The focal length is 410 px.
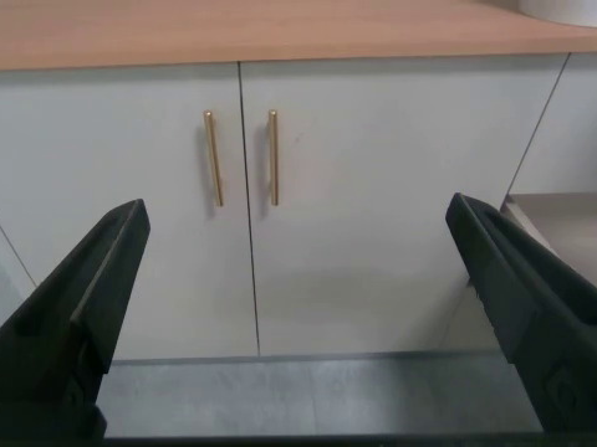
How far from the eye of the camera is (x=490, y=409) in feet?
3.095

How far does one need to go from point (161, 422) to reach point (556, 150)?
903mm

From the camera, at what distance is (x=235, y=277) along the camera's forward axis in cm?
71.4

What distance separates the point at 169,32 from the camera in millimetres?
477

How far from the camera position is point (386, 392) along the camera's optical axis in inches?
37.57

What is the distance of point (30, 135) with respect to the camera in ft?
1.653

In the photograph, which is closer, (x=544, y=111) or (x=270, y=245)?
(x=544, y=111)

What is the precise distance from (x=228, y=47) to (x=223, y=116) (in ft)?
0.286

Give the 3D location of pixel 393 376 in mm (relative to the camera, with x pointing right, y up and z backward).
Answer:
(224, -368, -986)

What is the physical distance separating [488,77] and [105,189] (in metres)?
0.530

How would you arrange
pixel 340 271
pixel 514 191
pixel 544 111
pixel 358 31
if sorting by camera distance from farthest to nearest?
pixel 340 271 > pixel 514 191 > pixel 544 111 > pixel 358 31

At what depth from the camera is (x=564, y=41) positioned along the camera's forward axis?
48.3 cm

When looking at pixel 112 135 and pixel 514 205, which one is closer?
pixel 112 135

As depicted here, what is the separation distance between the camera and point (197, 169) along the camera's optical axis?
1.837 ft

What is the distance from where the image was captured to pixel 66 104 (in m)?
0.482

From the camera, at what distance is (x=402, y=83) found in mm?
507

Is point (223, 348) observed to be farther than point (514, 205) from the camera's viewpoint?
Yes

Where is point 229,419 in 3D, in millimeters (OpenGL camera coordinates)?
(-156, -437, -889)

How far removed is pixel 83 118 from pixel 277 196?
0.274 meters

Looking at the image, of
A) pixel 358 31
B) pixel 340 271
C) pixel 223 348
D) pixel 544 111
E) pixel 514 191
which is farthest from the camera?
pixel 223 348

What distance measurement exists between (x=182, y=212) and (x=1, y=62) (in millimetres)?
288

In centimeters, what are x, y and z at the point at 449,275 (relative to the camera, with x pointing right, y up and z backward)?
(27.2, -9.4, -75.9)

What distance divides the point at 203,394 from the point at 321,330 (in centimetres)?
33.0
